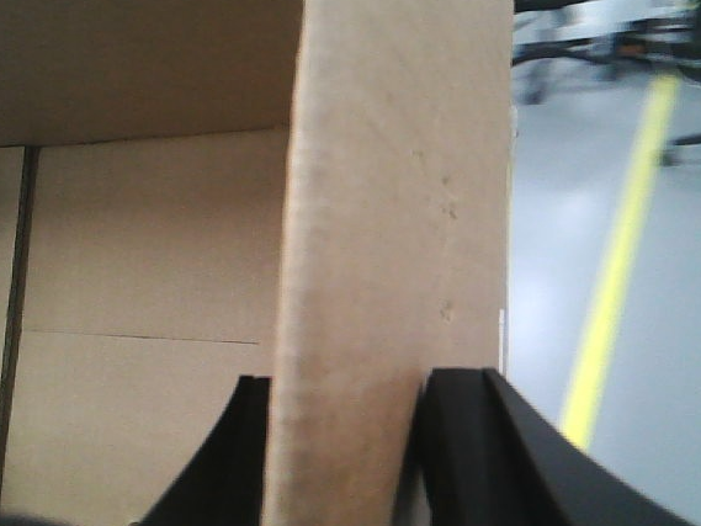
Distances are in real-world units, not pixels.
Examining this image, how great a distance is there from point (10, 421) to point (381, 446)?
1.280 feet

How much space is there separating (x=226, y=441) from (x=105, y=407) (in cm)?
31.8

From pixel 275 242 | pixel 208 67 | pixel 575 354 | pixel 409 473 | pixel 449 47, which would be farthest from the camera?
pixel 575 354

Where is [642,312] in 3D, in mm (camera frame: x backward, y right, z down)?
(-1522, 727, 123)

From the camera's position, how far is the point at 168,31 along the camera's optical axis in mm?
234

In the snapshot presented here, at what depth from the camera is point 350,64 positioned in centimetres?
8.9

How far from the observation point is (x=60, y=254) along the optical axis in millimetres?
401

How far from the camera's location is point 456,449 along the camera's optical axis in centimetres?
8.7

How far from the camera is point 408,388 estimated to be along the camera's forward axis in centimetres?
10.3

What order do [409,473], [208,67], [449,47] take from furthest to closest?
[208,67] > [449,47] > [409,473]

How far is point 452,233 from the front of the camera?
155 millimetres

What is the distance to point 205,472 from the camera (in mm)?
83

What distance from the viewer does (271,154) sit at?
1.151ft

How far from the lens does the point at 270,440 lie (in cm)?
7.4

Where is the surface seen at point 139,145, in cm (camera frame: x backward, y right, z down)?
(-38.2, -13.1, -7.3)

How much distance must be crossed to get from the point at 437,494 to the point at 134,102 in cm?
28.8

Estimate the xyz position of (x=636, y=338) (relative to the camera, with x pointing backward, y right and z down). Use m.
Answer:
(-1.486, 0.694, 0.183)

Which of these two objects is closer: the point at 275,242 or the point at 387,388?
the point at 387,388

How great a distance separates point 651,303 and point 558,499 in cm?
163.9

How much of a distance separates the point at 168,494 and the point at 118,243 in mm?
331

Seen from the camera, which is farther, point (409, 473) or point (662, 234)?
point (662, 234)

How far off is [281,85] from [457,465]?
23.8cm
